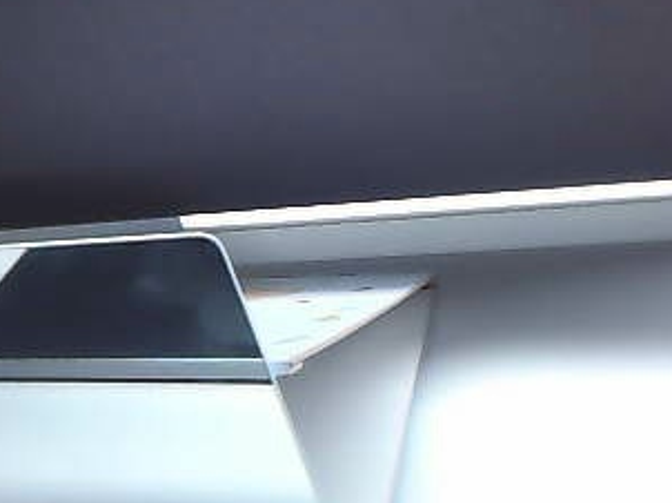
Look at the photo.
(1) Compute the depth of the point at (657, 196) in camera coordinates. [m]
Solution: The depth is 0.602 meters.
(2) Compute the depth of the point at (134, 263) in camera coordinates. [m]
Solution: The depth is 0.306 meters.
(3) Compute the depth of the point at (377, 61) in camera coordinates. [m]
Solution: The depth is 0.524 meters.
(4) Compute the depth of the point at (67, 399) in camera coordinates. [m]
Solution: The depth is 0.349 meters.
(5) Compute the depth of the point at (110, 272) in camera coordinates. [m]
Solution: The depth is 0.310 meters.
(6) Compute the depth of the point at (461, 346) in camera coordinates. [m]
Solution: The depth is 0.556 meters.
